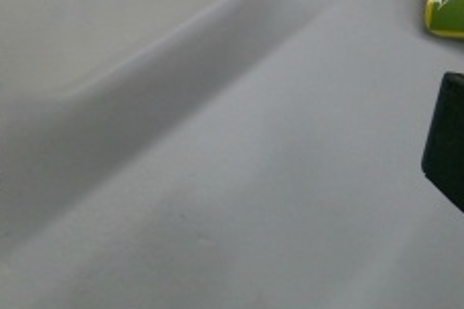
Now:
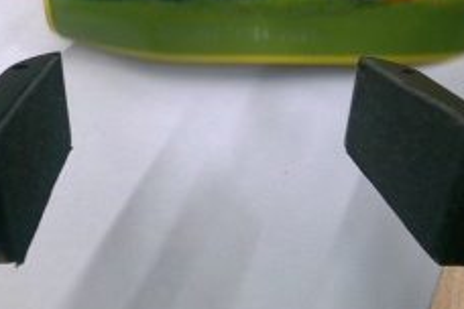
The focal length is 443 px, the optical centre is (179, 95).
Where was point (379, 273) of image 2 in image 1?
out of view
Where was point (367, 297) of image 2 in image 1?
out of view
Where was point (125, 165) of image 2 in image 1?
out of view
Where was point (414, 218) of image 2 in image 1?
on the gripper
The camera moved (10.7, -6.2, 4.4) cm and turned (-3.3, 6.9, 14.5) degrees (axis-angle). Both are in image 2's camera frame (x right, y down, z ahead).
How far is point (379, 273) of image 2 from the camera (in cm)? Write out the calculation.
Same point in image 1: out of view, so can't triangulate
Estimated depth ≈ 12.3 cm
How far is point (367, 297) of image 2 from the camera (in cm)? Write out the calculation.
Same point in image 1: out of view, so can't triangulate
Estimated depth ≈ 12.0 cm
